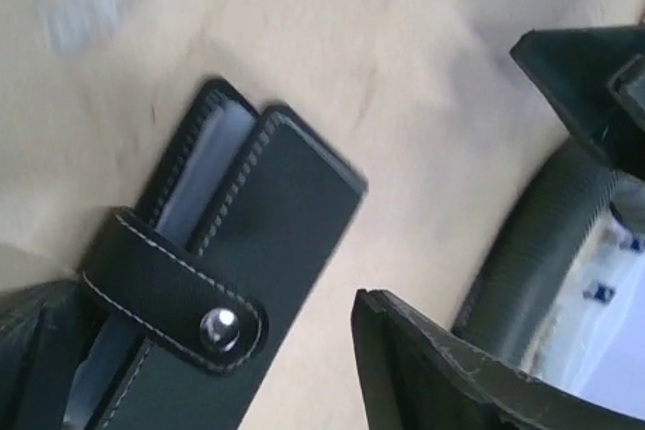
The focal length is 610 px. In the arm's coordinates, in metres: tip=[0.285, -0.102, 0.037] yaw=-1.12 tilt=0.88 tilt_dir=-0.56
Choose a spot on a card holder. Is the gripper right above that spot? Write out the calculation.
Card holder: pixel (203, 264)
Spot straight below the gripper: (191, 283)
Gap right in the image ≈ 0.007 m
Gap up in the image ≈ 0.001 m
Image right, in the arm's axes = (cos(yaw), sin(yaw)) = (cos(-1.12), sin(-1.12)) = (0.436, -0.900)
Image up, in the arm's axes = (-sin(yaw), cos(yaw)) = (0.900, 0.436)
Move = gap right · image right + gap up · image up = 0.007 · (0.436, -0.900) + 0.001 · (0.900, 0.436) = (0.004, -0.006) m
Goal = tip + move = (0.285, -0.102) + (0.004, -0.006) = (0.289, -0.108) m
Length of the move = √(0.004² + (-0.006)²) = 0.007 m
Lined up (within 0.02 m)? 0.007 < 0.02, so yes
